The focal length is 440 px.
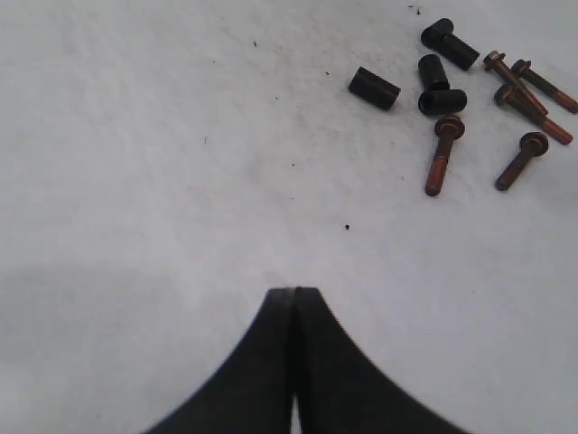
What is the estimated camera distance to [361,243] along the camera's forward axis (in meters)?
0.236

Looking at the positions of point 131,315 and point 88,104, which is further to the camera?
point 88,104

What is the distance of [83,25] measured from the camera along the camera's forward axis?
268 mm

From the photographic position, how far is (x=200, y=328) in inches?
7.10

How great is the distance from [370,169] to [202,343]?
149 millimetres

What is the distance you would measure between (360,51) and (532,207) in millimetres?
172

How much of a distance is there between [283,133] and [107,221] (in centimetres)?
11.6

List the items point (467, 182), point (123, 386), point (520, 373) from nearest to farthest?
point (123, 386)
point (520, 373)
point (467, 182)

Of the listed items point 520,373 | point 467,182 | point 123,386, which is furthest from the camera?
point 467,182

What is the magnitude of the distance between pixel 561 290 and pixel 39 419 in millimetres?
270

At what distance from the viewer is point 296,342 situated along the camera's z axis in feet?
0.335

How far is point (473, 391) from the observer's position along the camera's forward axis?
0.673ft

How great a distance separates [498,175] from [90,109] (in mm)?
264

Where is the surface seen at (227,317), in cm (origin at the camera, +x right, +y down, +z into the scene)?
(-2.6, 5.0, 18.6)

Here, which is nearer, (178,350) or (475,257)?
(178,350)

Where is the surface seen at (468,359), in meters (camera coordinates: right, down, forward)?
(0.085, 0.077, 0.215)

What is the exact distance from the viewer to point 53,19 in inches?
10.33

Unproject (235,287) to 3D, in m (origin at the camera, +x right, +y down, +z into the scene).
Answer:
(-0.024, 0.040, 0.196)

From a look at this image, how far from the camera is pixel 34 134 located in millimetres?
210

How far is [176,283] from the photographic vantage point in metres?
0.188

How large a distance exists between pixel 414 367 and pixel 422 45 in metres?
0.296

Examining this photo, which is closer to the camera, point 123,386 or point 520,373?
point 123,386

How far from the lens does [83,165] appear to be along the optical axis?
0.208 meters
